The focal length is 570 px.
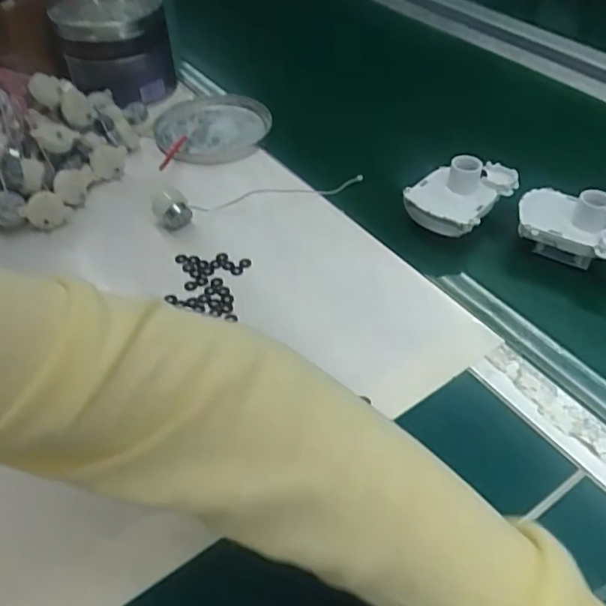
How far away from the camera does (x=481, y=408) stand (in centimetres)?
39.2

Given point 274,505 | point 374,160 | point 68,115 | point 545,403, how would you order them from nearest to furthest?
1. point 274,505
2. point 545,403
3. point 68,115
4. point 374,160

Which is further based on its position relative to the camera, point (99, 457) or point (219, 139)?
point (219, 139)

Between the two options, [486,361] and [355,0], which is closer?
[486,361]

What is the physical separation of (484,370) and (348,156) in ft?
4.118

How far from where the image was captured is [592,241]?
0.468m

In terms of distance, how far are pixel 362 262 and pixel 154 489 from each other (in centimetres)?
29.0

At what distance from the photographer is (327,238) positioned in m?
0.500

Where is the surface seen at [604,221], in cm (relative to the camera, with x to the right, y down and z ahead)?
(25.1, -6.8, 47.1)

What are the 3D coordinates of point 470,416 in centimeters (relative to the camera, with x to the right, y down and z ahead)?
(11.6, 7.9, 39.1)

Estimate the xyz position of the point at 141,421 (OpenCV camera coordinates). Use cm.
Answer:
(-6.7, 4.9, 23.5)

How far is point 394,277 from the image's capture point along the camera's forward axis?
1.533 ft

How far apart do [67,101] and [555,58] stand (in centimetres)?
65.5

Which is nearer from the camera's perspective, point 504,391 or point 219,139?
point 504,391

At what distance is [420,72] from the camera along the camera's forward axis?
43.33 inches

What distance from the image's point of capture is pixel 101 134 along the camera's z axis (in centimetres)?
59.2

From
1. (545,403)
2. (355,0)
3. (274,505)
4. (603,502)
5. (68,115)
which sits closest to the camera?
(274,505)

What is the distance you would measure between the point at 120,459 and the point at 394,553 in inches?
4.67

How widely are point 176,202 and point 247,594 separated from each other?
13.12 inches

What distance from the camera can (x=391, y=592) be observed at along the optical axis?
0.223 meters

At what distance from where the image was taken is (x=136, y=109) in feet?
2.002

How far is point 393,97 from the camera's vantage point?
125.9 centimetres

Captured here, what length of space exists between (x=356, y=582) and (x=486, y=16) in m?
0.881
